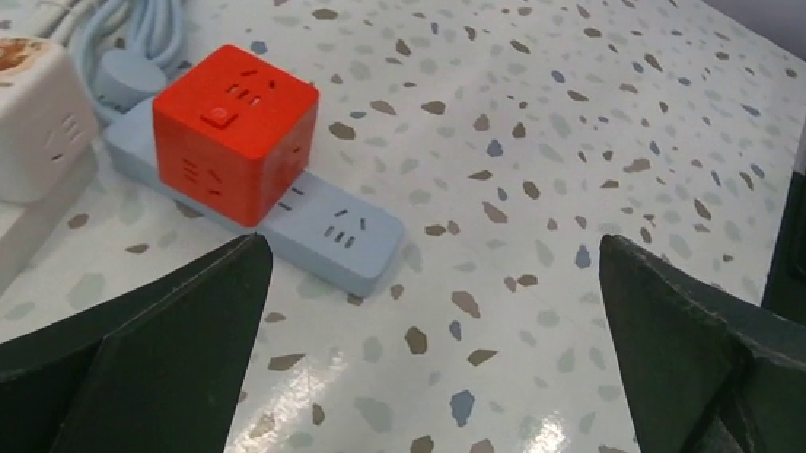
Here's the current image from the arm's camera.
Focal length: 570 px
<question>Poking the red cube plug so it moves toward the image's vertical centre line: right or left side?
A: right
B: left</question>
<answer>B</answer>
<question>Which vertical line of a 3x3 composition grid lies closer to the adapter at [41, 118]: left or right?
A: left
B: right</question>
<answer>A</answer>
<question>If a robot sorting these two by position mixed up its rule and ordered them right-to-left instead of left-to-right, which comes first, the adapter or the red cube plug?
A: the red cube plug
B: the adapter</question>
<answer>A</answer>
